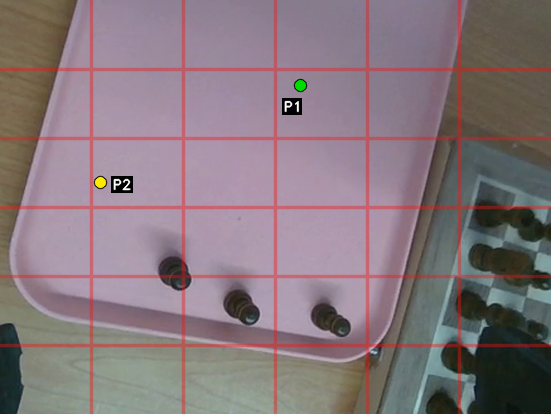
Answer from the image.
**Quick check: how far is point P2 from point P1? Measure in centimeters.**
About 12.6 centimeters

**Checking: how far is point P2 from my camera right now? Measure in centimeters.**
About 25.1 centimeters

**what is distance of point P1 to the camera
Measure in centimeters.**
About 28.7 centimeters

